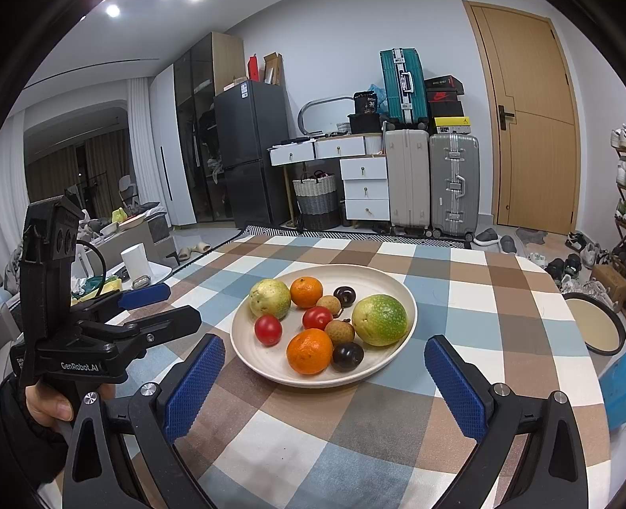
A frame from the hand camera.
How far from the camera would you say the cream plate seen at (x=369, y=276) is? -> 31.3 cm
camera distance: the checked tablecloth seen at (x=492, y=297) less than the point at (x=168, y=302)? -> Yes
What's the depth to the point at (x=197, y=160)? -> 255.4 cm
